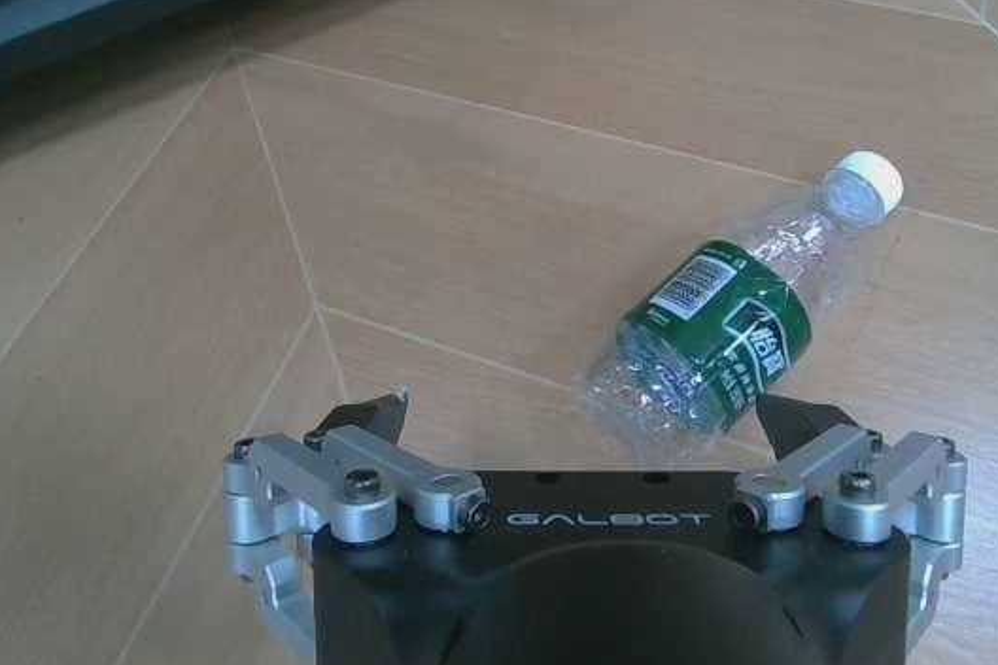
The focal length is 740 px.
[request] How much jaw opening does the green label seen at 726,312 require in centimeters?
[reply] 5.6 centimetres
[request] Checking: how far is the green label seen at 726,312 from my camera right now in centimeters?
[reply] 28.2 centimetres
